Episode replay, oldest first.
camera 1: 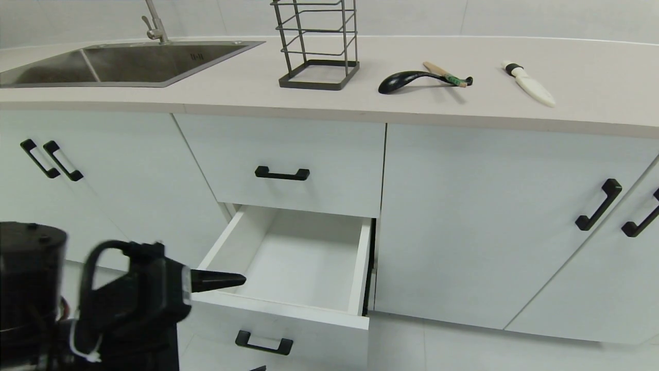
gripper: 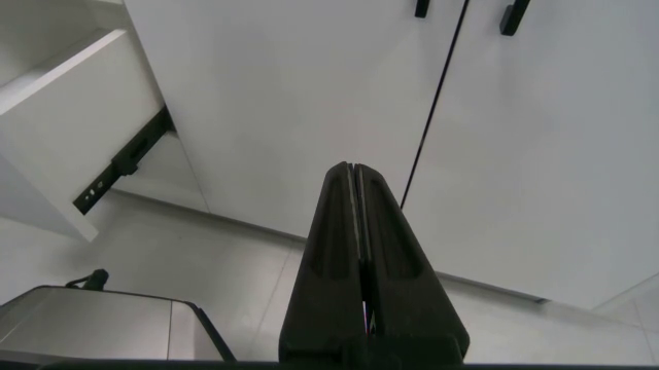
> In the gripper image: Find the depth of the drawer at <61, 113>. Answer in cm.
Depth: 39.0 centimeters.
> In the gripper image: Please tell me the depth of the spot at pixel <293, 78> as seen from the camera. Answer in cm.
Its depth is about 43.1 centimeters.
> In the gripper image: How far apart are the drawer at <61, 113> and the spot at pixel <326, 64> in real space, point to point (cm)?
31.5 centimeters or so.
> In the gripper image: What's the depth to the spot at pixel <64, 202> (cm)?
Maybe 41.8 centimeters.
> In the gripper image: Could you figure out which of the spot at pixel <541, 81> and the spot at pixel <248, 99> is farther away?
The spot at pixel <248, 99> is further away.
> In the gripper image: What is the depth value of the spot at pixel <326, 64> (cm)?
It's roughly 40.4 centimeters from the lens.
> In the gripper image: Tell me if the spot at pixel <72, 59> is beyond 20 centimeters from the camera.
yes
